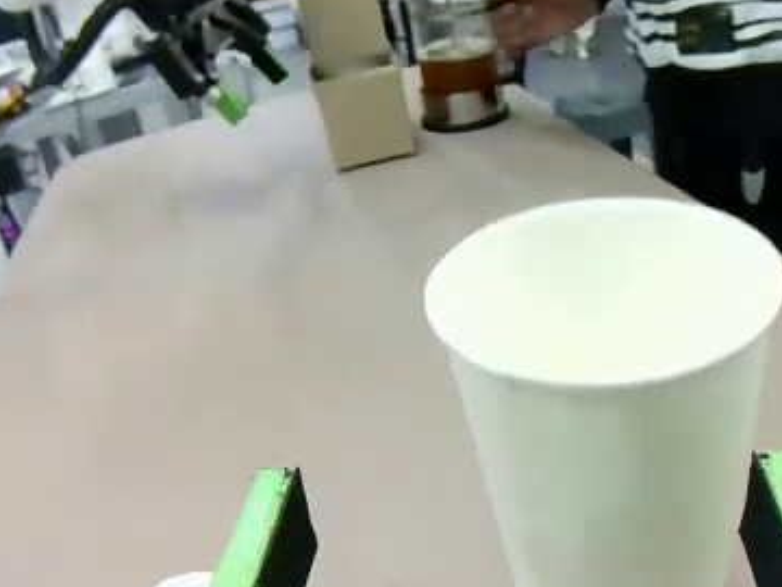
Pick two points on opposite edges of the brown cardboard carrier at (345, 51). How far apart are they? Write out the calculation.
Actual span: about 8.2 cm
Edges: (312, 59), (386, 42)
Span in pixels = sqrt((386 - 312)^2 + (59 - 42)^2) = 76 px
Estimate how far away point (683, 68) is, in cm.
65.5
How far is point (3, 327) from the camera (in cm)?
59.0
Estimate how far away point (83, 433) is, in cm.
44.1
